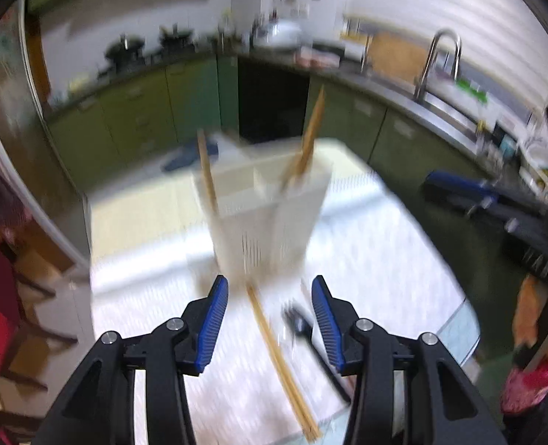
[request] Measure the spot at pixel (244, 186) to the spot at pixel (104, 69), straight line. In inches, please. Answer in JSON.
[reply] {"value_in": 71.1}
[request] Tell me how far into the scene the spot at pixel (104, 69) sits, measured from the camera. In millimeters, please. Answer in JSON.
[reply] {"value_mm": 1021}
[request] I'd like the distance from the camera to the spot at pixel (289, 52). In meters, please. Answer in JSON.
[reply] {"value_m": 1.136}
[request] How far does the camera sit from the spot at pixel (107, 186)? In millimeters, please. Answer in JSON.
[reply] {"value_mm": 1382}
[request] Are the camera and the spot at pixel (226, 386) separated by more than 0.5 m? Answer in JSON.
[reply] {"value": false}
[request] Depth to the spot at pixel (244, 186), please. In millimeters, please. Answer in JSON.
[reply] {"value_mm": 258}
